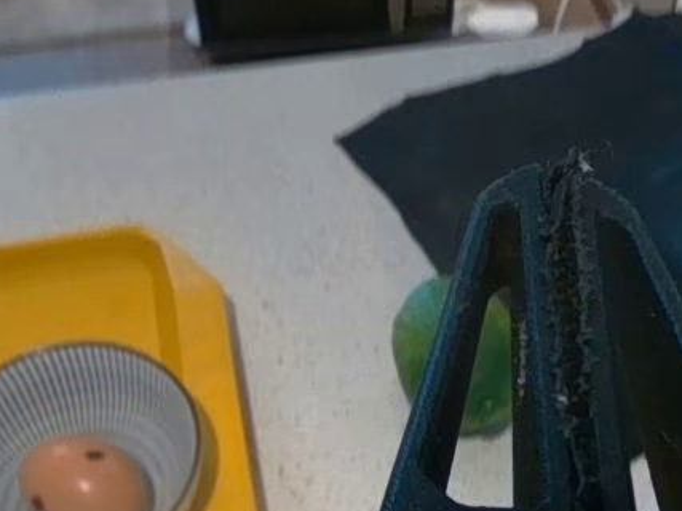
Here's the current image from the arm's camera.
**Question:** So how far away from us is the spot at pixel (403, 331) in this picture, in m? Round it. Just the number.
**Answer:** 0.50

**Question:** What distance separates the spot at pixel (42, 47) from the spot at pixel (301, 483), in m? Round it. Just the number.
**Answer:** 1.73

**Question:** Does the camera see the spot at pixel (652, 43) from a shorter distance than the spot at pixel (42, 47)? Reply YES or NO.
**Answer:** YES

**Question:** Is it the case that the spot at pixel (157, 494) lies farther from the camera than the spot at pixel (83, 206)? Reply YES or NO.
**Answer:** NO

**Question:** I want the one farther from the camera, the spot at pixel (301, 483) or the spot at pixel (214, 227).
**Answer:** spot at pixel (214, 227)

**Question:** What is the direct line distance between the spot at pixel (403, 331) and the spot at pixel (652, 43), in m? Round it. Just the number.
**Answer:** 0.34

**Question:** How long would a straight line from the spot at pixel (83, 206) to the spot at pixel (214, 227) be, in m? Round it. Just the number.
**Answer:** 0.08

